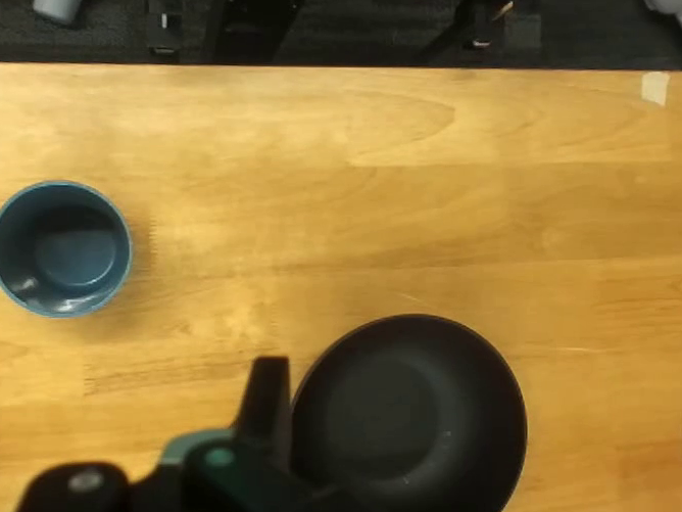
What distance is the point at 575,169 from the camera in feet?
1.95

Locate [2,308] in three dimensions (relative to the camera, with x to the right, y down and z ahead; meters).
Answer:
(-0.224, 0.035, 0.498)

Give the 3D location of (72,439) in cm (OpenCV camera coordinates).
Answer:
(-18.3, 12.6, 50.8)

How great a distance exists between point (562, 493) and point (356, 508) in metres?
0.55

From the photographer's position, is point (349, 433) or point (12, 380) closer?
point (12, 380)

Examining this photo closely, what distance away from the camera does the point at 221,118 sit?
1.731 feet

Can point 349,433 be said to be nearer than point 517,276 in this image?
Yes

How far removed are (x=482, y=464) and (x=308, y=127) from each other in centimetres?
27.4

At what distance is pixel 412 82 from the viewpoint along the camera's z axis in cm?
56.2

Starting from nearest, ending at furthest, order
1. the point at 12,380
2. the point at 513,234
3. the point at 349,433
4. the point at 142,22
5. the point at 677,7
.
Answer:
1. the point at 12,380
2. the point at 349,433
3. the point at 513,234
4. the point at 142,22
5. the point at 677,7

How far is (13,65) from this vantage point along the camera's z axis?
0.50m

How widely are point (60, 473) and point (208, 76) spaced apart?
17.67 inches

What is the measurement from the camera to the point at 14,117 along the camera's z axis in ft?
1.64

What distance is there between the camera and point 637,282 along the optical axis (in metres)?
0.61

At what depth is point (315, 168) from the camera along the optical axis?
54.4 centimetres

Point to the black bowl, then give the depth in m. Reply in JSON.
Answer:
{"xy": [423, 412], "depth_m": 0.556}

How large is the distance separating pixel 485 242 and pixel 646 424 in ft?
0.68

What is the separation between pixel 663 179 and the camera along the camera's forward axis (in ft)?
2.02
